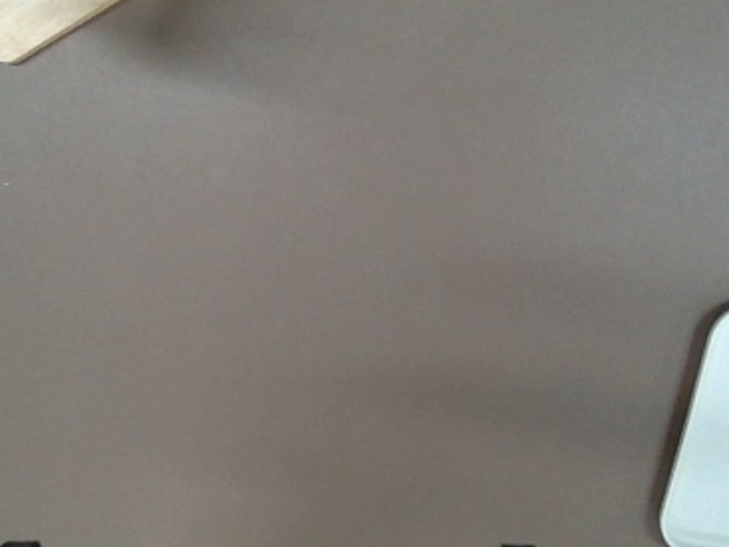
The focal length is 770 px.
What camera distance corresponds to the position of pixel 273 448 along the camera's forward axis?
63.3 centimetres

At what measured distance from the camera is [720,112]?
60.4cm

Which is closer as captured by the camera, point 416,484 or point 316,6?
point 316,6

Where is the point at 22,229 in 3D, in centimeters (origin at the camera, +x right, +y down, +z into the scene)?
(-27.1, -3.5, 59.6)

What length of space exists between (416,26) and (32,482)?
48.3cm

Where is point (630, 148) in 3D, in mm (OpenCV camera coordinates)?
(204, -96, 606)

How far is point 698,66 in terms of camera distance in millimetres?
598

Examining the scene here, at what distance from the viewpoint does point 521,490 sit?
64.7cm

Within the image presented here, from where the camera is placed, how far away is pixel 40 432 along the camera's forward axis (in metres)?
0.622

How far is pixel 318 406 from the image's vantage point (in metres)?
0.628

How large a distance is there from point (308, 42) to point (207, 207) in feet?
0.484

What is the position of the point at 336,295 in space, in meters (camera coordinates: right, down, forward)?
(-0.023, 0.018, 0.615)

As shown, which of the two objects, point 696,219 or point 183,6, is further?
point 696,219

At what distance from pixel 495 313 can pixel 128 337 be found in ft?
0.973

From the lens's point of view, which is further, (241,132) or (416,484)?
(416,484)

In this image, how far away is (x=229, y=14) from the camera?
57.8cm

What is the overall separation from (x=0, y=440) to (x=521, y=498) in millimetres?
439

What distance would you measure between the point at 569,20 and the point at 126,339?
423 mm

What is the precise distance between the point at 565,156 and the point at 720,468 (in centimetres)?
28.9

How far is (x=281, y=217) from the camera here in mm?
603

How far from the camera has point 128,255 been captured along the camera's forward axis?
603 millimetres
